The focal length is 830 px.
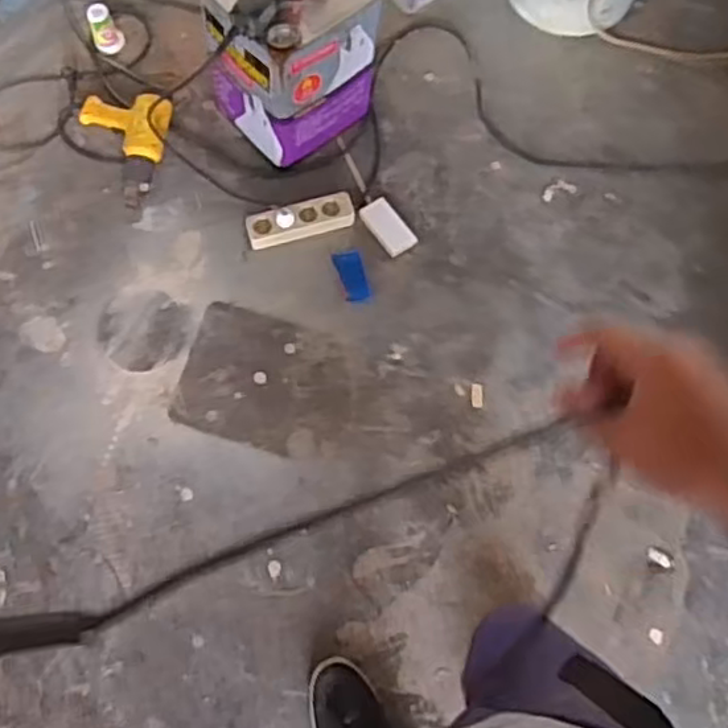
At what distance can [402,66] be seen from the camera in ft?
5.649

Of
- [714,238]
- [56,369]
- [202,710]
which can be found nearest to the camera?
[202,710]

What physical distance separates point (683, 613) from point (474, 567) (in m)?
0.321

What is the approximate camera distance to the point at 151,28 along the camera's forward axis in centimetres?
169.2

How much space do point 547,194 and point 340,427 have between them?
0.614 m

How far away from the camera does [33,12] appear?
5.543 ft

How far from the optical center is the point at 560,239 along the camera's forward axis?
1604mm

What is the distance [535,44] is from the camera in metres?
1.740

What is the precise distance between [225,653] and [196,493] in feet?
0.822

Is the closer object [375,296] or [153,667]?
[153,667]

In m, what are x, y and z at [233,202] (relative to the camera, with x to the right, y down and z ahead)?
(-0.251, -0.310, 1.558)

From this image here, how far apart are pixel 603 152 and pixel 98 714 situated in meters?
1.332

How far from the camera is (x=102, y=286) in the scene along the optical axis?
150.7cm

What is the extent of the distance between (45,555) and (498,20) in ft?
4.627

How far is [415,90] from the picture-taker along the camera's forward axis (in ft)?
5.557

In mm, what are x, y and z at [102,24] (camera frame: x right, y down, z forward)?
(-546, -711, 1631)

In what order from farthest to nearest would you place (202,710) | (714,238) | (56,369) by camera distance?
(714,238) > (56,369) > (202,710)

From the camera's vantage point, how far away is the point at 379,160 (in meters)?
1.613

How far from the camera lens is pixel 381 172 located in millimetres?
1608

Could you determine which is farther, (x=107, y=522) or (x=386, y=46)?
(x=386, y=46)

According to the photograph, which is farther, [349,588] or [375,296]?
[375,296]

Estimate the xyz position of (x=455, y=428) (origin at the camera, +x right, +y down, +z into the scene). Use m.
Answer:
(0.149, 0.104, 1.447)

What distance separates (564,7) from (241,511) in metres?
1.175
